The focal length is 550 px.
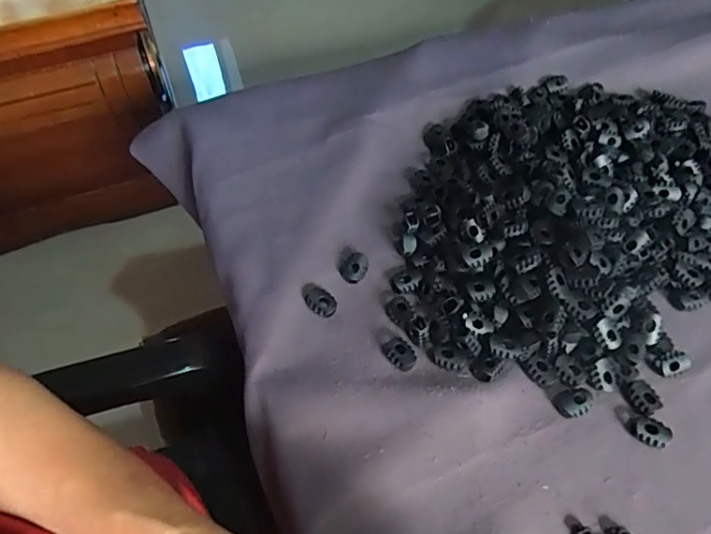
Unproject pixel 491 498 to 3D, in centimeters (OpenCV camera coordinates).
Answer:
(7.9, 13.4, 31.6)

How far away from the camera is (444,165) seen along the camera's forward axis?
1.450ft

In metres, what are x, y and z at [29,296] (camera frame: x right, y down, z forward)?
(-0.672, 0.061, 1.128)

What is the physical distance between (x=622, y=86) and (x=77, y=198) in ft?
3.098

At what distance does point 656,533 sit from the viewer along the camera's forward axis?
312 mm

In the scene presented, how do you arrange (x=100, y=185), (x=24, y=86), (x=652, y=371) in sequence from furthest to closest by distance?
1. (x=100, y=185)
2. (x=24, y=86)
3. (x=652, y=371)

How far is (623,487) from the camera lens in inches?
12.83

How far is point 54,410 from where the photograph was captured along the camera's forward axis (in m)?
0.310

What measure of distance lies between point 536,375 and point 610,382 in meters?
0.046

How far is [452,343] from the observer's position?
1.180ft

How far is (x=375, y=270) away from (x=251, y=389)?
0.122 meters

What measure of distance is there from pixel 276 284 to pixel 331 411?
0.102 meters

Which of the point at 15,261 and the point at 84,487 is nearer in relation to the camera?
the point at 84,487

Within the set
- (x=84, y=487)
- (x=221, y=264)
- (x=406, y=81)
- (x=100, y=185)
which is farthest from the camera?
(x=100, y=185)

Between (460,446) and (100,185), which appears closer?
(460,446)

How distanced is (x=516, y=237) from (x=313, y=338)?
0.510 feet

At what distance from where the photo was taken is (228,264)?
1.340 feet

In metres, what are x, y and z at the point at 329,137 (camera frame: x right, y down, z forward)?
(-0.022, -0.111, 0.468)

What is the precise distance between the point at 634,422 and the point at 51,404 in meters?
0.351

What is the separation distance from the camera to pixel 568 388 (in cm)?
35.5

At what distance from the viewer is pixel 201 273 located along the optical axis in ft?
3.400

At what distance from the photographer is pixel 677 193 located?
0.416 metres

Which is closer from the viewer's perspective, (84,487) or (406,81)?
(84,487)
